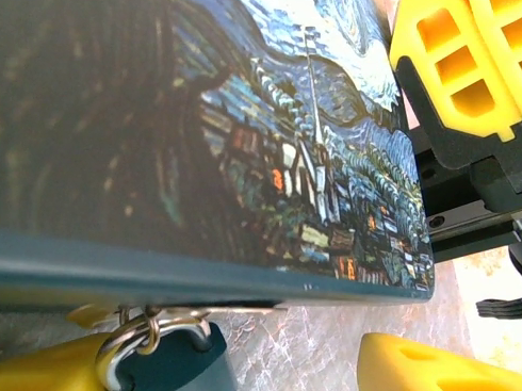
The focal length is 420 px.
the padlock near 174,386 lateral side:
left
